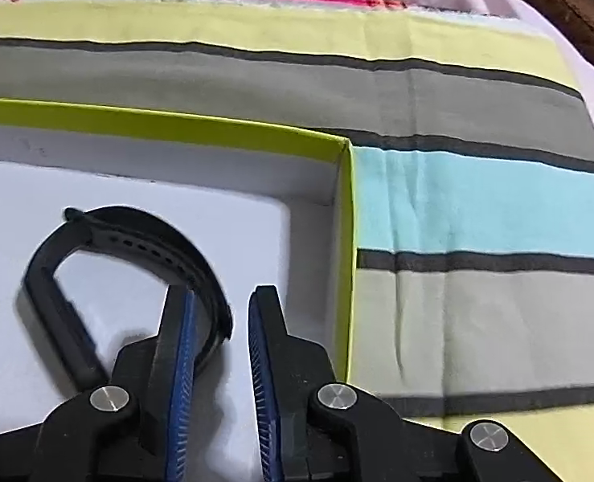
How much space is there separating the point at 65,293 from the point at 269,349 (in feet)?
0.29

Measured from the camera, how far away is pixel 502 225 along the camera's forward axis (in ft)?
0.58

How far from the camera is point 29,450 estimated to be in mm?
69

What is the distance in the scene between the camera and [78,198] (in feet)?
0.55

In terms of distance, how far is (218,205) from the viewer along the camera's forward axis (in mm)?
171

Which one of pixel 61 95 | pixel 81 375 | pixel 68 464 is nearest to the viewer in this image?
pixel 68 464

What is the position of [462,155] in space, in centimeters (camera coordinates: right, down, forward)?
(6.8, -3.3, 19.2)

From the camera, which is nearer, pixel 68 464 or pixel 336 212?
pixel 68 464

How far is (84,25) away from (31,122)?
0.09 metres

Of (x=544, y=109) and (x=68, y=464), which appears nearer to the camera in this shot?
(x=68, y=464)

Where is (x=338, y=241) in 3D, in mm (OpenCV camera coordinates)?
(13, 0, 149)

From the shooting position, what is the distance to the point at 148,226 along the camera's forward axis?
15.2 cm

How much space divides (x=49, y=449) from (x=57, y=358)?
8.4 cm

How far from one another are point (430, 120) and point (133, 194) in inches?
4.90

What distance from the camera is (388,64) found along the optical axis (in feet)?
0.71

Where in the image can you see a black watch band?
(109, 275)

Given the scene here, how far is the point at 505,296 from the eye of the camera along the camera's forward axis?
0.16 metres

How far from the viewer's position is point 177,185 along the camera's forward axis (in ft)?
0.57
